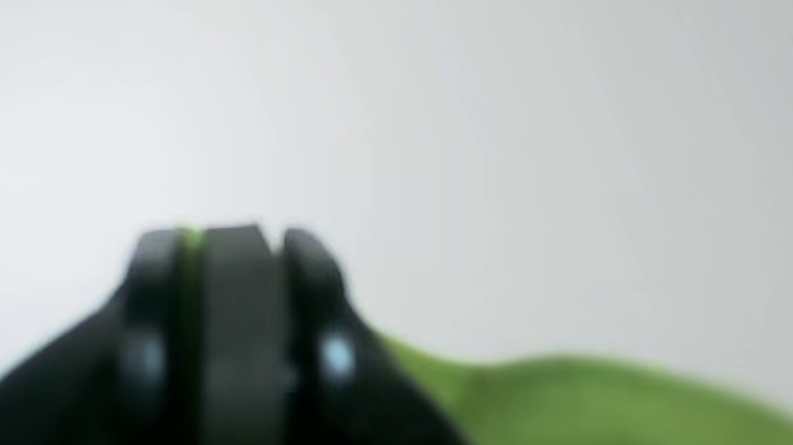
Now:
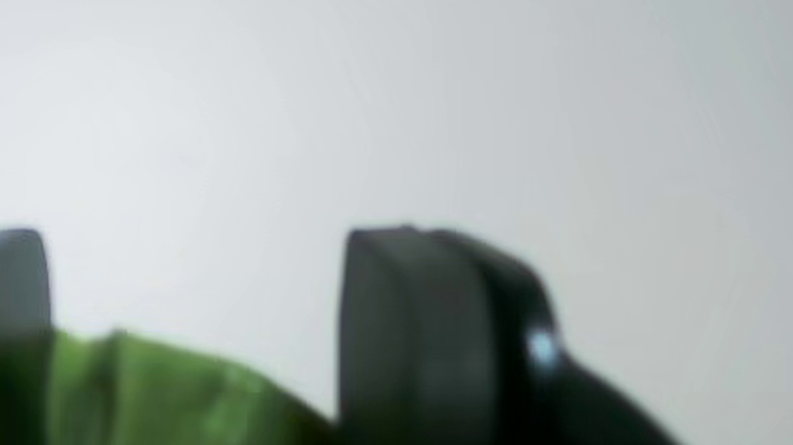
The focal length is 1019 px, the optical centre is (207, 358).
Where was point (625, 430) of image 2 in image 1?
on the gripper
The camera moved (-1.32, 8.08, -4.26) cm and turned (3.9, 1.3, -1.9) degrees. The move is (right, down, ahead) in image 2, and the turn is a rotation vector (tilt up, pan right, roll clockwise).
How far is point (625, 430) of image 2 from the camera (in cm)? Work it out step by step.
Match in image 1: it moves with the camera, so can't triangulate
Depth ≈ 8.3 cm
